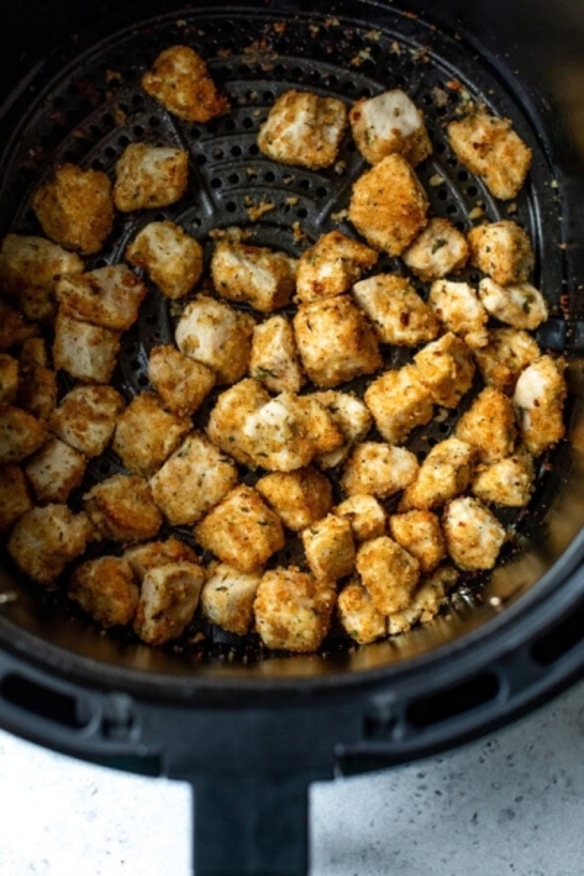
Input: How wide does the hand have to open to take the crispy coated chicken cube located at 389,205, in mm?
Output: 25
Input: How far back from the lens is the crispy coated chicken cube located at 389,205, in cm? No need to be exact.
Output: 53
